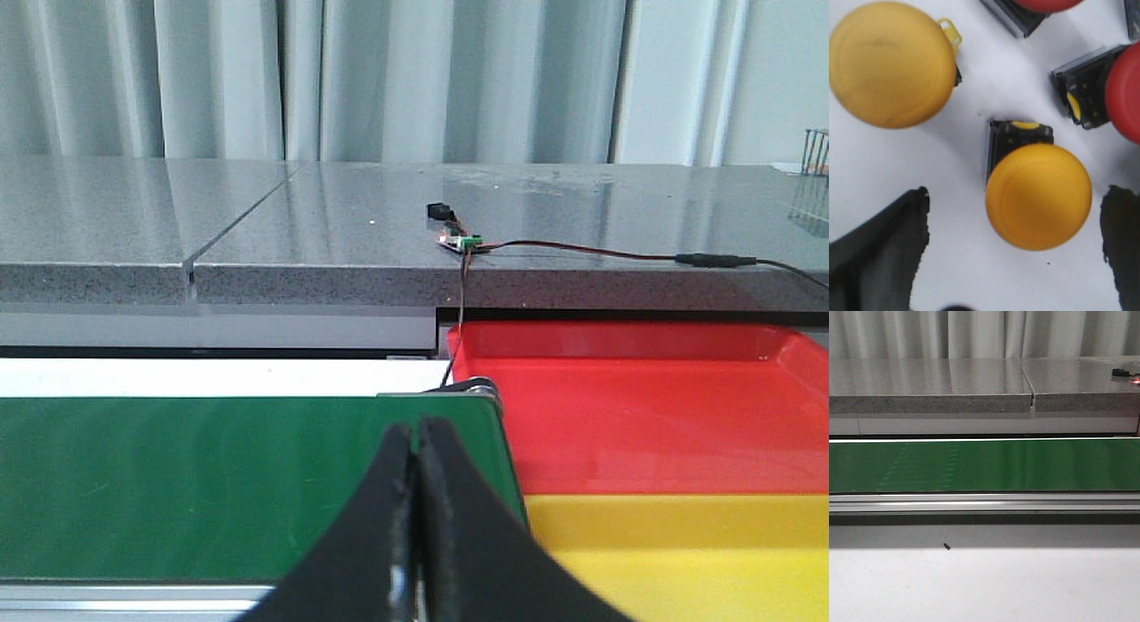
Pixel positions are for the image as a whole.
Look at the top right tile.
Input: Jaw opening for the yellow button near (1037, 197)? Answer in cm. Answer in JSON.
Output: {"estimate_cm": 3.8}
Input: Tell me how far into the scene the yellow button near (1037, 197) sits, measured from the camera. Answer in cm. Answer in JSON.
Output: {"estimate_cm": 11.7}
